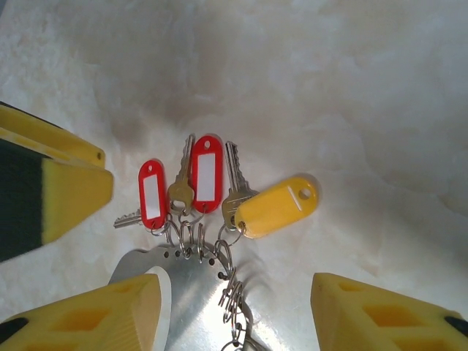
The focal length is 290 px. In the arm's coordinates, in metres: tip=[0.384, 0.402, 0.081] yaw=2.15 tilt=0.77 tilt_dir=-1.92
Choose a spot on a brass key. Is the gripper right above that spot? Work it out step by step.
Brass key: pixel (180, 193)
Going straight down, the gripper lands at: (298, 261)
Error right in the image ≈ -0.077 m
Error up in the image ≈ 0.040 m
Image right, in the arm's axes = (cos(yaw), sin(yaw)) = (cos(2.15), sin(2.15)) = (-0.547, 0.837)
Image up, in the arm's axes = (-sin(yaw), cos(yaw)) = (-0.837, -0.547)
Move = error right × image right + error up × image up = -0.077 × (-0.547, 0.837) + 0.040 × (-0.837, -0.547) = (0.009, -0.086) m
Target = tip + move = (0.384, 0.402) + (0.009, -0.086) = (0.393, 0.316) m
Length of the move = √(0.009² + (-0.086)²) = 0.086 m
Lined up (within 0.02 m)? 0.086 ≥ 0.02, so no
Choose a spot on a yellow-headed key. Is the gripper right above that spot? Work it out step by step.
Yellow-headed key: pixel (291, 200)
Going straight down, the gripper lands at: (298, 261)
Error right in the image ≈ -0.002 m
Error up in the image ≈ 0.032 m
Image right, in the arm's axes = (cos(yaw), sin(yaw)) = (cos(2.15), sin(2.15)) = (-0.547, 0.837)
Image up, in the arm's axes = (-sin(yaw), cos(yaw)) = (-0.837, -0.547)
Move = error right × image right + error up × image up = -0.002 × (-0.547, 0.837) + 0.032 × (-0.837, -0.547) = (-0.026, -0.019) m
Target = tip + move = (0.384, 0.402) + (-0.026, -0.019) = (0.358, 0.383) m
Length of the move = √((-0.026)² + (-0.019)²) = 0.032 m
Lined up (within 0.02 m)? 0.032 ≥ 0.02, so no
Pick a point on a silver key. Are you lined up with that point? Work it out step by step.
Silver key: pixel (134, 219)
Going straight down, the gripper lands at: (298, 261)
Error right in the image ≈ -0.122 m
Error up in the image ≈ 0.024 m
Image right, in the arm's axes = (cos(yaw), sin(yaw)) = (cos(2.15), sin(2.15)) = (-0.547, 0.837)
Image up, in the arm's axes = (-sin(yaw), cos(yaw)) = (-0.837, -0.547)
Move = error right × image right + error up × image up = -0.122 × (-0.547, 0.837) + 0.024 × (-0.837, -0.547) = (0.047, -0.115) m
Target = tip + move = (0.384, 0.402) + (0.047, -0.115) = (0.431, 0.287) m
Length of the move = √(0.047² + (-0.115)²) = 0.124 m
Lined up (within 0.02 m)? 0.124 ≥ 0.02, so no
